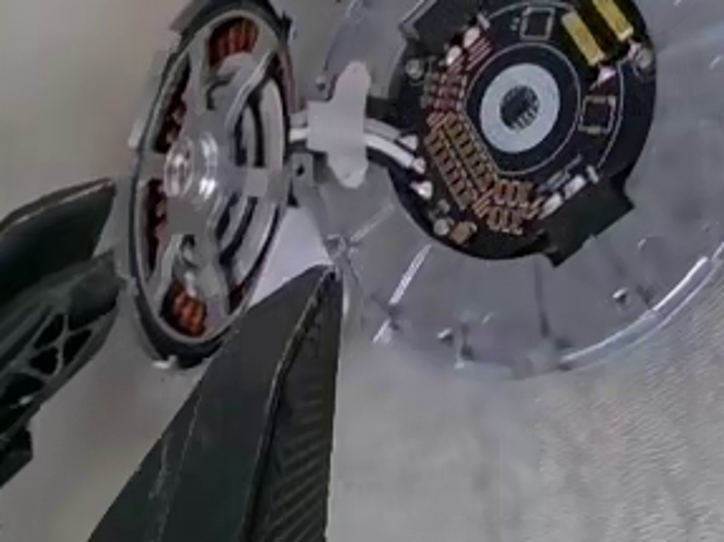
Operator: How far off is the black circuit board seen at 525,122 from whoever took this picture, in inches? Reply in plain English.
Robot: Depth: 7.1 inches.
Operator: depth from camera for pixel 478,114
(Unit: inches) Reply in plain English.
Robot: It's roughly 7.3 inches from the lens.
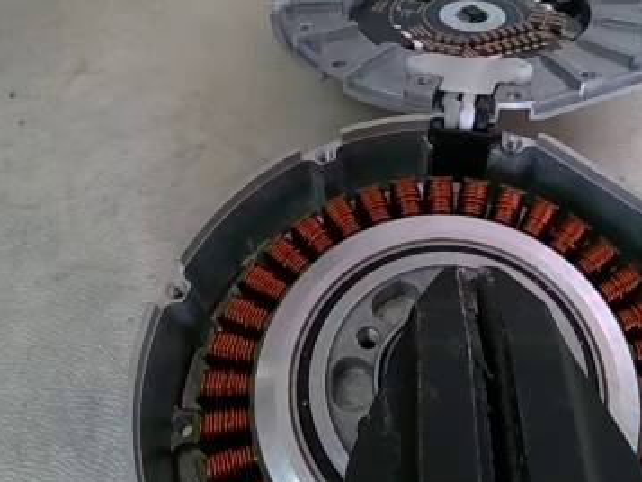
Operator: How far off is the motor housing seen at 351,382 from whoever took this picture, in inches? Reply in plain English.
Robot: Depth: 4.3 inches.
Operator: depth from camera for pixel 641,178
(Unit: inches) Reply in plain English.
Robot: It's roughly 5.8 inches from the lens.
